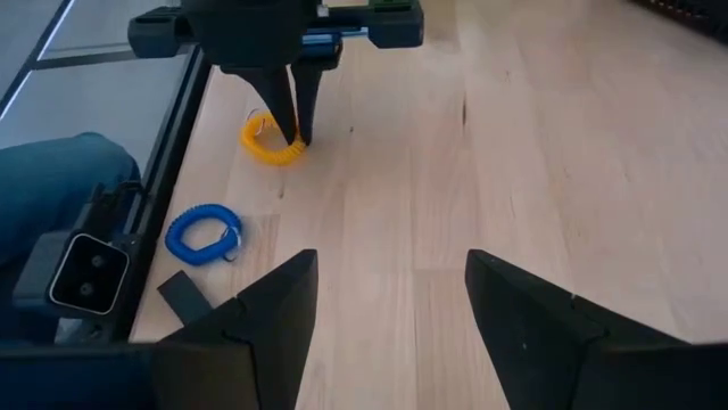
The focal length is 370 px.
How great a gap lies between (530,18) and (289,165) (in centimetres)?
24.6

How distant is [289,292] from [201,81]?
33.8 cm

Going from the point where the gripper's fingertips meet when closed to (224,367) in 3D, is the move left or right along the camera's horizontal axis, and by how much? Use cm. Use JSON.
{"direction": "left", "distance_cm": 2.9}

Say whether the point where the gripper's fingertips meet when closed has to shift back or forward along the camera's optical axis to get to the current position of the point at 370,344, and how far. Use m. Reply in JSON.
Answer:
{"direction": "forward", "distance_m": 0.109}

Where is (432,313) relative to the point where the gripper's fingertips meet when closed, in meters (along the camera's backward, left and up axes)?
(-0.112, -0.031, -0.047)

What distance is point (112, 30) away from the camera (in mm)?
1869

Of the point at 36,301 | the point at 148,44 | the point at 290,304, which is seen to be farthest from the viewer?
the point at 148,44

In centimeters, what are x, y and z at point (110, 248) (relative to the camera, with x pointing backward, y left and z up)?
(-24.2, 16.6, -3.0)

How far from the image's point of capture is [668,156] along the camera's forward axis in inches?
9.60

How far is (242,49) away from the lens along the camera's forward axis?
0.610 feet

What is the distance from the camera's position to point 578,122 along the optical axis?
0.873ft

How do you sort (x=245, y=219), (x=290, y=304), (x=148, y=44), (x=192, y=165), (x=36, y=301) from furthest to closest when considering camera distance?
1. (x=192, y=165)
2. (x=245, y=219)
3. (x=148, y=44)
4. (x=36, y=301)
5. (x=290, y=304)

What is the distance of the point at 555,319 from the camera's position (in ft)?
0.220

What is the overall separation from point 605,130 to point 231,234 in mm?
273

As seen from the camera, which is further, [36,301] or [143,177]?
[143,177]

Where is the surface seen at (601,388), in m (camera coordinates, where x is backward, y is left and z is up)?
(-0.056, -0.037, -0.028)

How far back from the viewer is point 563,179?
9.76 inches

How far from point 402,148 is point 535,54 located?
0.140 meters

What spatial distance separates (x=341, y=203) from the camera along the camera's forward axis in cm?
26.5

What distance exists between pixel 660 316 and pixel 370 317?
16.1 cm

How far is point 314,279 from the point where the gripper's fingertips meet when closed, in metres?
0.027

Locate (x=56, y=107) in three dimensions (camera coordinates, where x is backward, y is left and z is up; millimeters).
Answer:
(-1646, 1375, 429)

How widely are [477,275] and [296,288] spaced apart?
0.163ft

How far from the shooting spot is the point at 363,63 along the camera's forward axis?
12.90 inches

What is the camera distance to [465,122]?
28.1 centimetres

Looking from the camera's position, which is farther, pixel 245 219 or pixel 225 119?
pixel 225 119

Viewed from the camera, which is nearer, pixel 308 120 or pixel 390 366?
pixel 390 366
